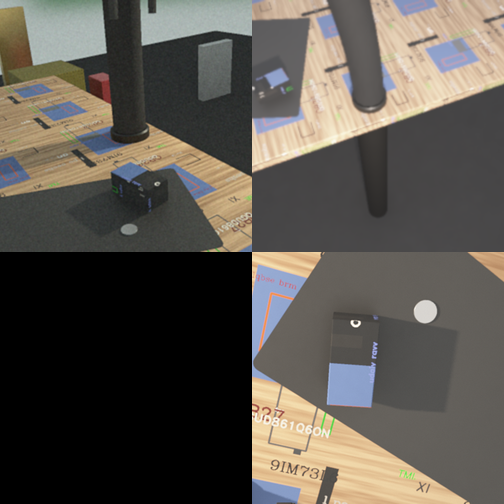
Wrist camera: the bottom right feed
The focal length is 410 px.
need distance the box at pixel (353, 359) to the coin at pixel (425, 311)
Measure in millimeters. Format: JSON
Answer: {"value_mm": 96}
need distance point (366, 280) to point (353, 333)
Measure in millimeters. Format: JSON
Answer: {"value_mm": 64}
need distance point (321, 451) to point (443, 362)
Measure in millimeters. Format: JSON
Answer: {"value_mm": 177}
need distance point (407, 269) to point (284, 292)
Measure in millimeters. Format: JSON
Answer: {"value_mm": 128}
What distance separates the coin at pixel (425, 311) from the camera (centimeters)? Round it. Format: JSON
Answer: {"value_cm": 43}
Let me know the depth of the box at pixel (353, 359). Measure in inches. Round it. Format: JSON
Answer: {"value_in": 16}
